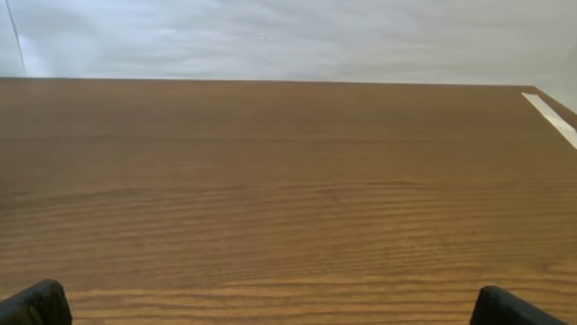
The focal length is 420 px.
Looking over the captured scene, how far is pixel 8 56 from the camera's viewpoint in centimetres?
55.0

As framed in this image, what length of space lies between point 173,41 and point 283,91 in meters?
0.166

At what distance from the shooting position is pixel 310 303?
0.980 feet

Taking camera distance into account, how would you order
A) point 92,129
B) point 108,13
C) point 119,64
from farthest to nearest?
1. point 119,64
2. point 108,13
3. point 92,129

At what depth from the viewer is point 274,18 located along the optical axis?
57.8cm

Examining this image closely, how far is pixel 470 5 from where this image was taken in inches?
23.84

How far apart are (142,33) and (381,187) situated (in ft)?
1.246

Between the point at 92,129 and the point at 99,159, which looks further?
the point at 92,129

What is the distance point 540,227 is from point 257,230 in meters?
0.267

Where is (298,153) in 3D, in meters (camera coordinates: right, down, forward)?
(0.011, -0.010, 0.467)

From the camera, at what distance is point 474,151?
50.8cm

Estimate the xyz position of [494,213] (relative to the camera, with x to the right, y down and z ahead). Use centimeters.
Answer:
(20.0, 5.0, 41.0)

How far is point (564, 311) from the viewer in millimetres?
316

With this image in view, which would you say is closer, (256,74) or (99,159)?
(99,159)

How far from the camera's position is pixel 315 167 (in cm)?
44.6

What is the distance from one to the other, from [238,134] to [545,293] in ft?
1.101

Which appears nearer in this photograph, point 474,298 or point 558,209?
point 474,298

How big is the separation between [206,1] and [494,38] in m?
0.426

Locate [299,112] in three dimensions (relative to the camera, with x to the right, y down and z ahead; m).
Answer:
(0.014, -0.065, 0.550)

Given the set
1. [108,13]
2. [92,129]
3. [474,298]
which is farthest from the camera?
[108,13]

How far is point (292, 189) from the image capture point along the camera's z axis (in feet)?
1.352

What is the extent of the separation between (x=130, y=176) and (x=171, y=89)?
20.4 centimetres

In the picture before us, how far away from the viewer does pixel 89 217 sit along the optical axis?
0.353 meters
